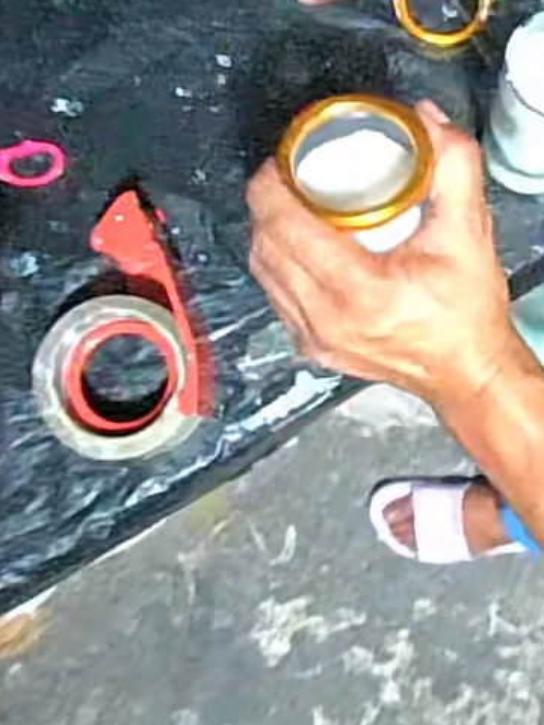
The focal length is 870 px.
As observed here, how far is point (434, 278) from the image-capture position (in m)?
0.367

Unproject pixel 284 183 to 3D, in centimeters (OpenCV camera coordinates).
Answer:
(0.6, -7.7, 36.5)

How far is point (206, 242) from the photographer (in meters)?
0.593

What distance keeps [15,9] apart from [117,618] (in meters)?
0.861

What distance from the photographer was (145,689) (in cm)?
124.9

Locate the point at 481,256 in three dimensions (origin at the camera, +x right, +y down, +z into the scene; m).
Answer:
(0.094, -0.048, 0.378)

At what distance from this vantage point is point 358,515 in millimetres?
1261

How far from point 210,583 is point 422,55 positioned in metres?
0.851

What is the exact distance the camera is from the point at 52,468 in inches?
23.30

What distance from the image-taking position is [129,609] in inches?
49.29

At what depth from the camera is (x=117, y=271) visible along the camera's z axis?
59.9cm

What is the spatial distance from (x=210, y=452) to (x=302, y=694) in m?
0.758

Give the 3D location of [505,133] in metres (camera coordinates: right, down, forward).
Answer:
(0.164, -0.161, 0.585)

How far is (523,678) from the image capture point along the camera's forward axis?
119.2 centimetres

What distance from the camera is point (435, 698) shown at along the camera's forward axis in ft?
3.943

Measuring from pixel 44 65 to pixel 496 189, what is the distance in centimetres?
33.1

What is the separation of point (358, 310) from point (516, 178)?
284mm

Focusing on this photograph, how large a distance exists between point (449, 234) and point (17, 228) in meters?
0.346
